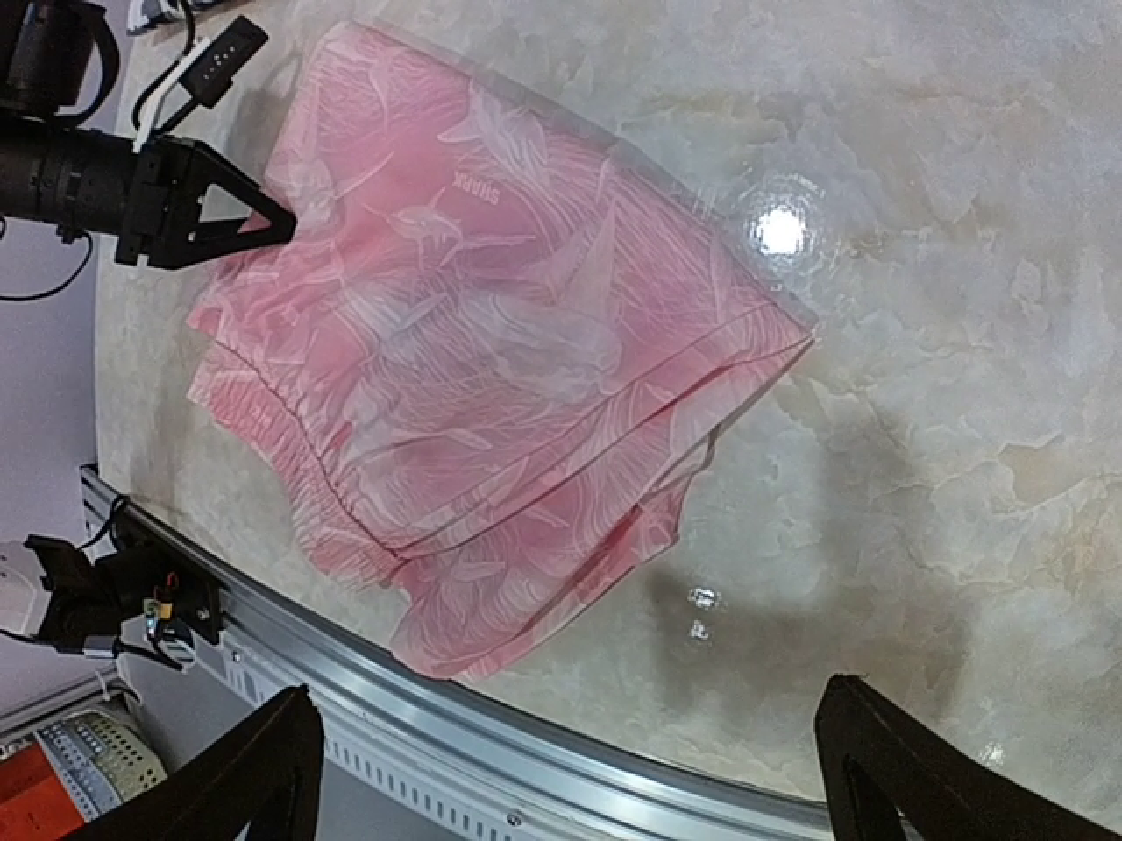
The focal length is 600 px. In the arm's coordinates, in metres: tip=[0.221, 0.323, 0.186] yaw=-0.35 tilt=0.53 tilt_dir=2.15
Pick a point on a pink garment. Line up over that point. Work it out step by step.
Pink garment: pixel (497, 346)
Going straight down, the gripper lands at: (741, 491)
Offset right in the picture ≈ -0.099 m
Offset up in the picture ≈ 0.064 m
Picture right, in the arm's axes = (cos(yaw), sin(yaw)) = (cos(-0.35), sin(-0.35)) = (0.939, -0.343)
Picture up, in the arm's axes = (-sin(yaw), cos(yaw)) = (0.343, 0.939)
Move = offset right × picture right + offset up × picture up = -0.099 × (0.939, -0.343) + 0.064 × (0.343, 0.939) = (-0.071, 0.094) m
Goal = tip + move = (0.221, 0.323) + (-0.071, 0.094) = (0.150, 0.417) m
Length of the move = √((-0.071)² + 0.094²) = 0.118 m
Lined up already (within 0.02 m)? 0.118 ≥ 0.02, so no
